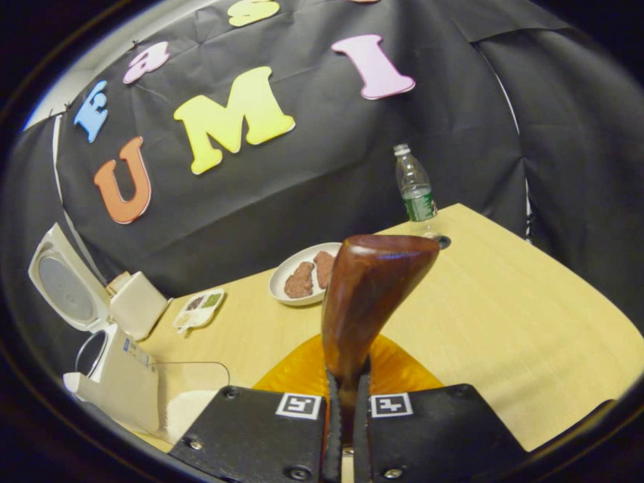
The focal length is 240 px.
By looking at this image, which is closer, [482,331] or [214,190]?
[482,331]

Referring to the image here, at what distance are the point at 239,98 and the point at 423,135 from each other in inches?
23.20

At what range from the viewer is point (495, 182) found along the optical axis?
62.9 centimetres

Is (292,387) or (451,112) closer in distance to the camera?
(292,387)

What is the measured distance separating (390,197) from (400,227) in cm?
14.7

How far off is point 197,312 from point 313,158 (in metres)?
0.574

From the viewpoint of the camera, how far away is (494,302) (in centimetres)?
24.4

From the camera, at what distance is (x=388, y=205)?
67.6cm

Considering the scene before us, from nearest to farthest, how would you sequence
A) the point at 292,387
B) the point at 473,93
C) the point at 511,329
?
the point at 292,387 → the point at 511,329 → the point at 473,93

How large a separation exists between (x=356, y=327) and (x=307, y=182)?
2.006ft

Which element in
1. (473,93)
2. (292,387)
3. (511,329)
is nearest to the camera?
(292,387)

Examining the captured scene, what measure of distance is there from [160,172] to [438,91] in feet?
3.149

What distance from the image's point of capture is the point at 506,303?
0.230m

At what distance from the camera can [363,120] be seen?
57.8 cm

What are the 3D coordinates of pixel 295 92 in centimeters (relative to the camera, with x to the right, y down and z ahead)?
(-9.2, -50.2, 56.2)

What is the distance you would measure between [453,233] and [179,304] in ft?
2.725

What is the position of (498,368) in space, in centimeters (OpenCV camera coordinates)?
(18.4, 15.8, 16.0)

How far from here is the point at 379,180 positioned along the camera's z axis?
648 millimetres

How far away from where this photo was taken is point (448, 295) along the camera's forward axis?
300 mm

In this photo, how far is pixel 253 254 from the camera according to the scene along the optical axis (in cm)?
72.0

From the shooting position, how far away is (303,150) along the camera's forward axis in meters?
0.618

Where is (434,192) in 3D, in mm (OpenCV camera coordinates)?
(349, -176, 661)
